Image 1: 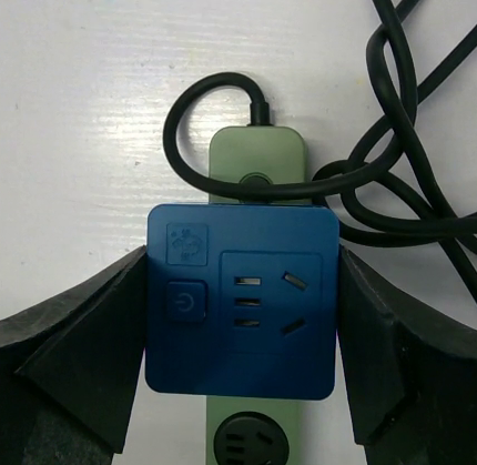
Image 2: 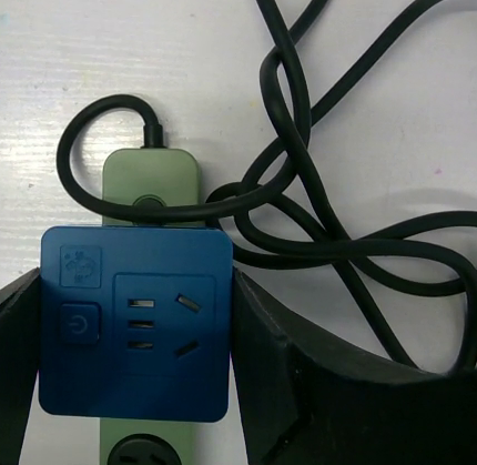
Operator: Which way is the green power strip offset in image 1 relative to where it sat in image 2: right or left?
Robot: Right
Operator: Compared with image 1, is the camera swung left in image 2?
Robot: No
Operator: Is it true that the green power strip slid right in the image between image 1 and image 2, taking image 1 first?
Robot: No
